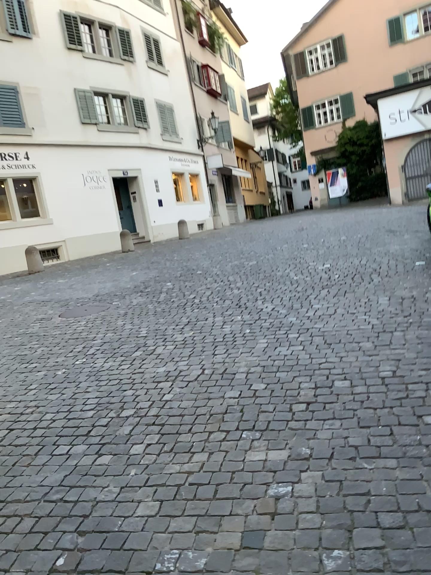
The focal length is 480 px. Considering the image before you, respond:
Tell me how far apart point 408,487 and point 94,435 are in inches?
75.5

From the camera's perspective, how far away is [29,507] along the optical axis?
241 centimetres

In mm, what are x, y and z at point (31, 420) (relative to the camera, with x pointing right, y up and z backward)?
(-1336, -1013, -3494)

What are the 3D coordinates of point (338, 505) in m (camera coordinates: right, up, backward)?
(0.52, -0.94, -2.02)

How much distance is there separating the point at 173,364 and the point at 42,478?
5.62 ft

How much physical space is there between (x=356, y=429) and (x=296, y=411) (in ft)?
1.44

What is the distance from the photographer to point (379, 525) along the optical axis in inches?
73.5

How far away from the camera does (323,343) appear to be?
4.02m

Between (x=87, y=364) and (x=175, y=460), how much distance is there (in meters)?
2.28

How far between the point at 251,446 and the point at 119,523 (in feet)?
2.63

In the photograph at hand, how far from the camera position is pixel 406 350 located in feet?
11.6

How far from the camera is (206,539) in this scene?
6.44ft

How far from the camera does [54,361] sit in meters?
4.89

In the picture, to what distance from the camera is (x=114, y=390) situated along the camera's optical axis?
3.82 m

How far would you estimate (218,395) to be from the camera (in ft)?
11.1

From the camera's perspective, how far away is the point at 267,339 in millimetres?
4418

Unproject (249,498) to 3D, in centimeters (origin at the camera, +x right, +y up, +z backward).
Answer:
(16, -99, -218)

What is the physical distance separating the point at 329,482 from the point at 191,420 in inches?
44.7
